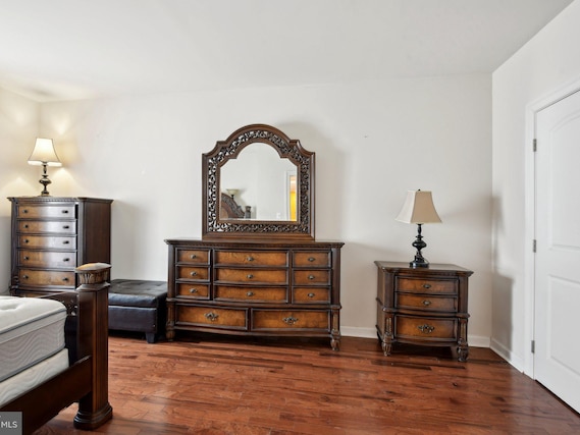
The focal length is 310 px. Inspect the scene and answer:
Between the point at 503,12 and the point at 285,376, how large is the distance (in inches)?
117

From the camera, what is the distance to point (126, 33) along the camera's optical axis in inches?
91.9

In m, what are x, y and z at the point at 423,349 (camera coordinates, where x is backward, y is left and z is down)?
(-2.91, -1.23, 1.22)

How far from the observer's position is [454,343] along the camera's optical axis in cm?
268

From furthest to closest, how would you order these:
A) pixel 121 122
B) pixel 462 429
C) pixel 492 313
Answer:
pixel 121 122, pixel 492 313, pixel 462 429

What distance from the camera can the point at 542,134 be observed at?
2360mm

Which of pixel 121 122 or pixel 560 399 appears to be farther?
pixel 121 122

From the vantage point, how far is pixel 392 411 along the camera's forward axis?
6.38 ft

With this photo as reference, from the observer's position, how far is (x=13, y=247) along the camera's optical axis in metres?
3.20

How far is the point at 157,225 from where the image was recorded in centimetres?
351

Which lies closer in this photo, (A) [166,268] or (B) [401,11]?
(B) [401,11]

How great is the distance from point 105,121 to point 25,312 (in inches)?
113

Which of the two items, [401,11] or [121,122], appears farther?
[121,122]

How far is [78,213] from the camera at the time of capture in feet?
10.2

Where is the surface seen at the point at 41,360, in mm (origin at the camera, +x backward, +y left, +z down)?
(-1440, 1196, 686)

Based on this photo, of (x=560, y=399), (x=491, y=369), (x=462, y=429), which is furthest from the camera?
(x=491, y=369)

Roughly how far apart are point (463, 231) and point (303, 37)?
7.57ft

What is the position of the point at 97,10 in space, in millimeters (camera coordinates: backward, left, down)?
(-2059, 1315, -1410)

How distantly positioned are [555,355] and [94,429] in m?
2.95

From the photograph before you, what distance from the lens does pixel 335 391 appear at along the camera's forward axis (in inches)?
84.3

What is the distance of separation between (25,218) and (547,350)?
4.81 metres

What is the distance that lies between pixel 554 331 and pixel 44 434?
3211 mm

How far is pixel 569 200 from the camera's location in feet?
6.91
